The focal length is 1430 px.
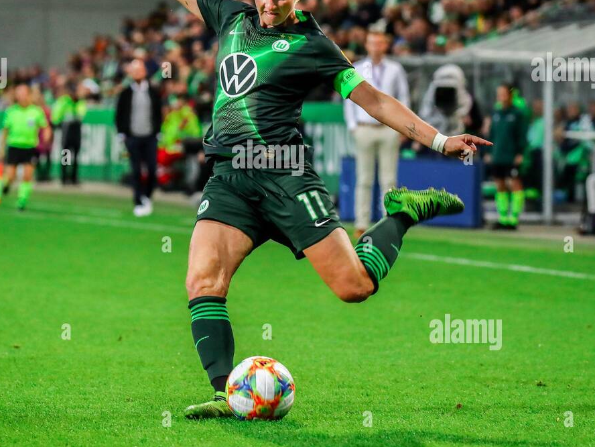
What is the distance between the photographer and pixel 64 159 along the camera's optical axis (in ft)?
101

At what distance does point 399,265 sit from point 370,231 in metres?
7.31

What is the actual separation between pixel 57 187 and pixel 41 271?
57.3 feet

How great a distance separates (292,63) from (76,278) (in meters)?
6.91

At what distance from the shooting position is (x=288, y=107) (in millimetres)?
7243

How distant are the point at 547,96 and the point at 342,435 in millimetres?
14106

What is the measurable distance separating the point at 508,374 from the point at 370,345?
1352 mm

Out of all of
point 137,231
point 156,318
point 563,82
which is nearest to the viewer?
point 156,318

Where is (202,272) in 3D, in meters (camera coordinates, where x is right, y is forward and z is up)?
(-0.47, 7.03, -0.24)

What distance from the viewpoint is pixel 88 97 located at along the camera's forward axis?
1363 inches

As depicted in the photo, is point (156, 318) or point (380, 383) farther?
point (156, 318)

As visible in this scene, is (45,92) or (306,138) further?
(45,92)

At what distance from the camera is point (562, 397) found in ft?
26.0

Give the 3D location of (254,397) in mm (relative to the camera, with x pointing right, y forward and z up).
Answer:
(-211, 6976, -846)

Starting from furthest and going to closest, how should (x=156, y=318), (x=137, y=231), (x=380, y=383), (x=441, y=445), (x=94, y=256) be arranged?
(x=137, y=231) → (x=94, y=256) → (x=156, y=318) → (x=380, y=383) → (x=441, y=445)

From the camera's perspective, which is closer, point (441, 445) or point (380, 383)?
point (441, 445)

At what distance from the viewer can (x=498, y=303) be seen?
12065 mm

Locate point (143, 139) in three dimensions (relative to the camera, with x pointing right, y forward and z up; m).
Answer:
(-2.35, 21.74, 1.28)

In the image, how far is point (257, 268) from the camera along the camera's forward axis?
14.7 meters

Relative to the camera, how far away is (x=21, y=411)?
727 centimetres

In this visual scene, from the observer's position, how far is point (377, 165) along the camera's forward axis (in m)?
19.8

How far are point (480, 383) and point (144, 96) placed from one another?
13.9 metres

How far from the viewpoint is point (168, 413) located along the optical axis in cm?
716
